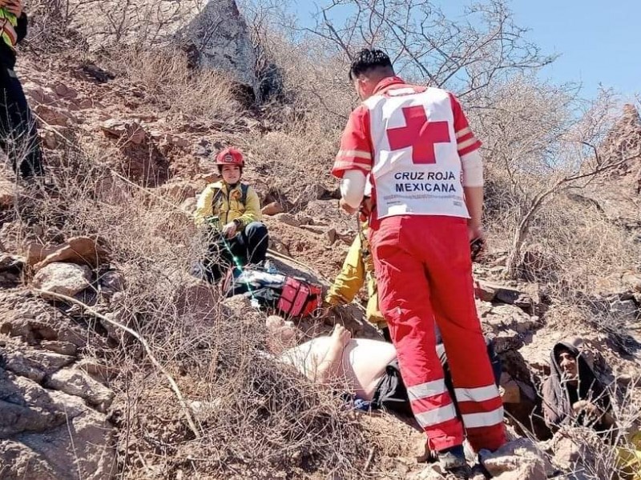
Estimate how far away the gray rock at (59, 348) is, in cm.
256.8
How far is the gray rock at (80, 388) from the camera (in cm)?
238.1
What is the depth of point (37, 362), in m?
2.408
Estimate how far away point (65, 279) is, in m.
2.883
